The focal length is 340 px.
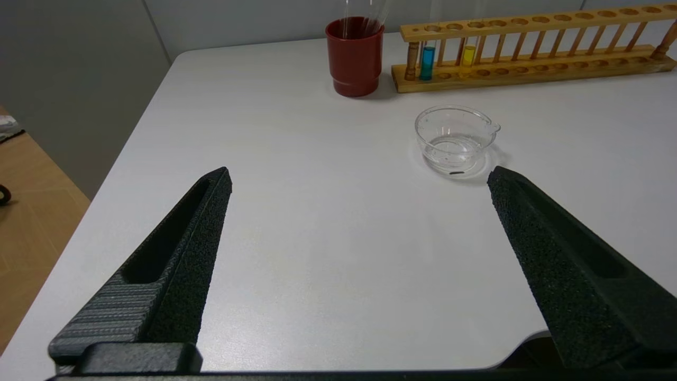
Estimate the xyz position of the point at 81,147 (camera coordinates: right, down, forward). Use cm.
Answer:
(-65.2, -10.5, 87.0)

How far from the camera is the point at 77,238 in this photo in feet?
1.174

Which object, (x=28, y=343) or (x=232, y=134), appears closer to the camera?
(x=28, y=343)

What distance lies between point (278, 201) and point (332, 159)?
0.088 metres

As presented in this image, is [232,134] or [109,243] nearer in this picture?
[109,243]

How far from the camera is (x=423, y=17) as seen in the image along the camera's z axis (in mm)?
644

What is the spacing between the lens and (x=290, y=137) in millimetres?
452

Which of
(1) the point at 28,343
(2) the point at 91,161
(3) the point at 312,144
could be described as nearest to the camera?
(1) the point at 28,343

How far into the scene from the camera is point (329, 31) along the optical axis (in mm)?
473

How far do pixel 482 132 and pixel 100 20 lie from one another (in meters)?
0.703

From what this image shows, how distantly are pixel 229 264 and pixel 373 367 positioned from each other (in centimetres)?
16.0

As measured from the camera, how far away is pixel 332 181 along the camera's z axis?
392 mm

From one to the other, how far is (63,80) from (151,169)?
50.8cm

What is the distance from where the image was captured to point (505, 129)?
0.430 metres

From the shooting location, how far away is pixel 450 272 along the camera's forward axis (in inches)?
11.90

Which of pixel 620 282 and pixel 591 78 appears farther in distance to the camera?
pixel 591 78

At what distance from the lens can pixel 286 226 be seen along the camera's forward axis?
0.353 m

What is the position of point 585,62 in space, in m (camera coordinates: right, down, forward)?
(0.371, -0.185, 0.500)

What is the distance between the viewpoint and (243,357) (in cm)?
26.4

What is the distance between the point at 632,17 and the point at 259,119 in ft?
1.665

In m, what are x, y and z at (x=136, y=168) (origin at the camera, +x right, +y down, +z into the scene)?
(-0.254, -0.025, 0.432)

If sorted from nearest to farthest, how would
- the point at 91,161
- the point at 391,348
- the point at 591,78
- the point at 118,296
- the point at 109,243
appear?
the point at 118,296 → the point at 391,348 → the point at 109,243 → the point at 591,78 → the point at 91,161

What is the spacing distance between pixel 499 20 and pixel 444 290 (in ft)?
1.225
